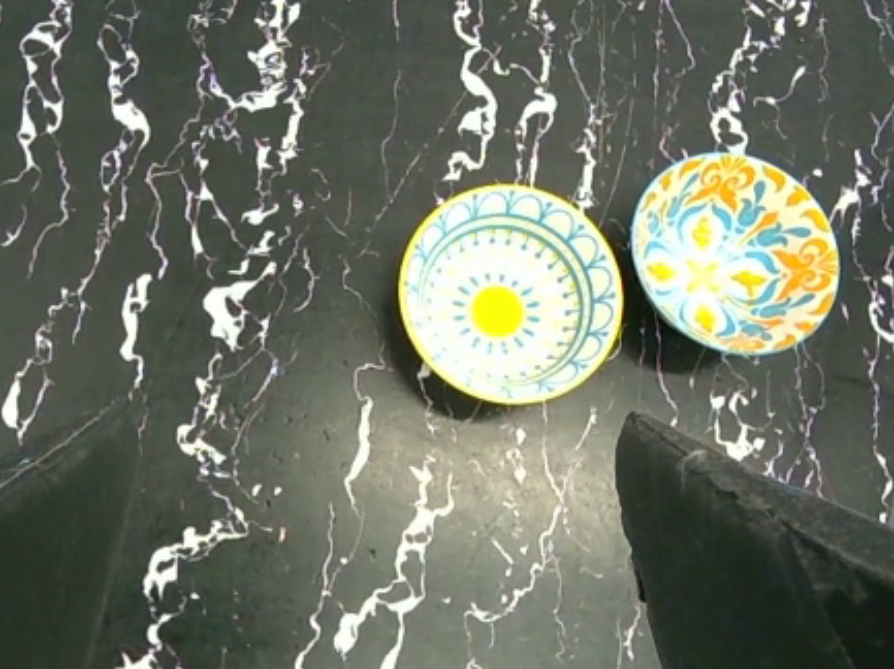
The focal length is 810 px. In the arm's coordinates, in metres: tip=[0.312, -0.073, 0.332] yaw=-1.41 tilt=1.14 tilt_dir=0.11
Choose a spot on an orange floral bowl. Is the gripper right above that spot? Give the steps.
Orange floral bowl: pixel (733, 255)
Spot straight below the gripper: (324, 505)
Gap right in the picture ≈ 0.249 m
Gap up in the picture ≈ 0.153 m
Picture right, in the arm's axes = (cos(yaw), sin(yaw)) = (cos(-1.41), sin(-1.41)) = (0.160, -0.987)
Picture up, in the arm's axes = (-sin(yaw), cos(yaw)) = (0.987, 0.160)
Move = gap right × picture right + gap up × picture up = 0.249 × (0.160, -0.987) + 0.153 × (0.987, 0.160) = (0.191, -0.221) m
Target = tip + move = (0.312, -0.073) + (0.191, -0.221) = (0.503, -0.294) m
Length of the move = √(0.191² + (-0.221)²) = 0.292 m
Lined up (within 0.02 m)? 0.292 ≥ 0.02, so no
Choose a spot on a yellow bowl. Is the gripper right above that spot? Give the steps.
Yellow bowl: pixel (511, 292)
Spot straight below the gripper: (324, 505)
Gap right in the picture ≈ 0.107 m
Gap up in the picture ≈ 0.124 m
Picture right, in the arm's axes = (cos(yaw), sin(yaw)) = (cos(-1.41), sin(-1.41)) = (0.160, -0.987)
Picture up, in the arm's axes = (-sin(yaw), cos(yaw)) = (0.987, 0.160)
Move = gap right × picture right + gap up × picture up = 0.107 × (0.160, -0.987) + 0.124 × (0.987, 0.160) = (0.140, -0.086) m
Target = tip + move = (0.312, -0.073) + (0.140, -0.086) = (0.452, -0.159) m
Length of the move = √(0.140² + (-0.086)²) = 0.164 m
Lined up (within 0.02 m)? 0.164 ≥ 0.02, so no
